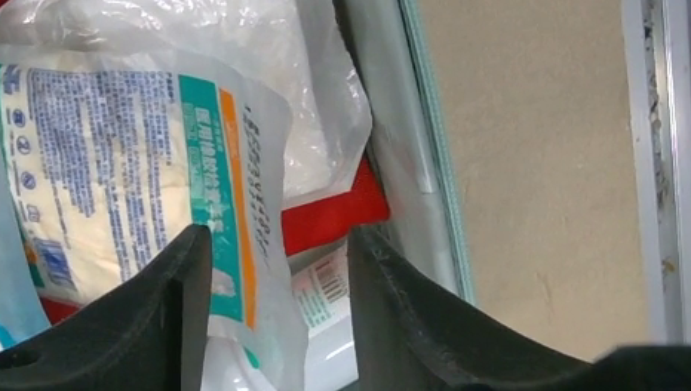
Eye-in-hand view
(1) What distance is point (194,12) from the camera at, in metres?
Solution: approx. 0.17 m
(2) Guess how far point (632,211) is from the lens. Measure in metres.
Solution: approx. 0.29 m
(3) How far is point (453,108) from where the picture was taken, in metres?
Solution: approx. 0.25 m
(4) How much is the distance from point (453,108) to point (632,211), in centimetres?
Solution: approx. 10 cm
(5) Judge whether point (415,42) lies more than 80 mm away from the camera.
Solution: yep
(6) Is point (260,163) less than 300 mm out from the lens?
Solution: yep
